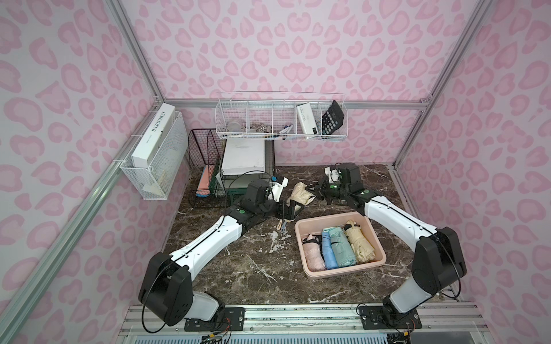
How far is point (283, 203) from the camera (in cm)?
70.0
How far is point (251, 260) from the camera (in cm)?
88.7
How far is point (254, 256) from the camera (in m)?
0.899
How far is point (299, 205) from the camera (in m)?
0.757
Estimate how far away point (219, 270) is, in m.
0.862
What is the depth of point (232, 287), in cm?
82.3
